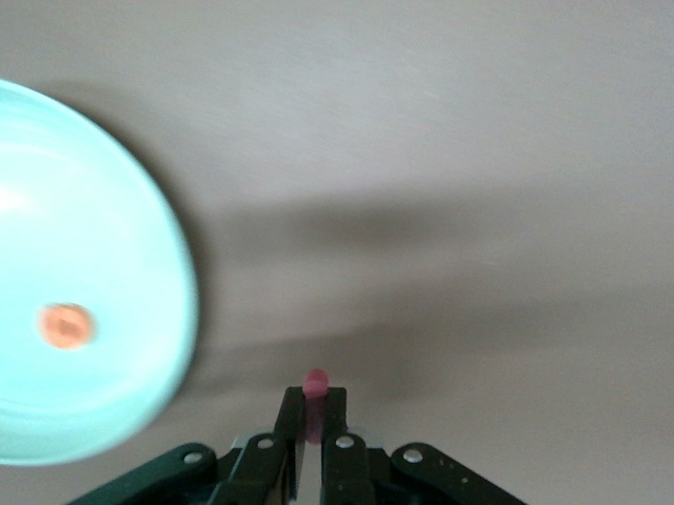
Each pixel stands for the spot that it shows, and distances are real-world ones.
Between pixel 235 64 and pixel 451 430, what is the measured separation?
231 mm

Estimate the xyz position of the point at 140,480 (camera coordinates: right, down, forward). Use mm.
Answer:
(-49, 55, 99)

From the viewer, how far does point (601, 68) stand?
0.195 metres

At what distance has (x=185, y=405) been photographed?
23.6cm

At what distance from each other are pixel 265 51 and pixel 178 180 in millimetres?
77

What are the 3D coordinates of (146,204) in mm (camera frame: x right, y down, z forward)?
(-93, -25, 195)

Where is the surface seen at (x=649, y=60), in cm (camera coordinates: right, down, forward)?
(14.8, -9.4, 19.4)

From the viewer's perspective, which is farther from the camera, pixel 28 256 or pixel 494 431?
pixel 494 431

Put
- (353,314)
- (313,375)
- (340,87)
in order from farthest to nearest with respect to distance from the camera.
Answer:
1. (353,314)
2. (340,87)
3. (313,375)

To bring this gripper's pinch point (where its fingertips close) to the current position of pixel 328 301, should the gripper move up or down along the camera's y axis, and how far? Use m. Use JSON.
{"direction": "up", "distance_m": 0.038}

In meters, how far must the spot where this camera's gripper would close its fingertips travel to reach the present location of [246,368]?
0.079

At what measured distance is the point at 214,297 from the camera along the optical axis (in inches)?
8.72

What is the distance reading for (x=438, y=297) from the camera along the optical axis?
0.221 metres

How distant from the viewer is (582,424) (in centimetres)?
23.8

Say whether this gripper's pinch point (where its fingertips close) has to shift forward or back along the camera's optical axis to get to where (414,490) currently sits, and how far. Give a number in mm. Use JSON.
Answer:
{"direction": "back", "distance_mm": 62}

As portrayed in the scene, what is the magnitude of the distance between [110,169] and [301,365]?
5.56 inches

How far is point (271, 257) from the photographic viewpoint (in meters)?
0.216

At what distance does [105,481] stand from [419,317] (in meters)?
0.216

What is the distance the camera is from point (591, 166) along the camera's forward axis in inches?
8.08

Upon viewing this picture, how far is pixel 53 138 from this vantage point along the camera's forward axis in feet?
0.639

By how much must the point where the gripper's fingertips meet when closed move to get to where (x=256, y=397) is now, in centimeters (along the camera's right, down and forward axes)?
(-3.8, 1.9, 7.0)

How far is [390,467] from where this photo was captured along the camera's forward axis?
11.2 cm

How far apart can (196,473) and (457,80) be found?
193 millimetres

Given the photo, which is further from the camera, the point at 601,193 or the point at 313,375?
the point at 601,193

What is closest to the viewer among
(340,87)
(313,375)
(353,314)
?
(313,375)

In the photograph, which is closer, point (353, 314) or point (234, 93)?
point (234, 93)

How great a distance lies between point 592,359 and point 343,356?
0.461 ft
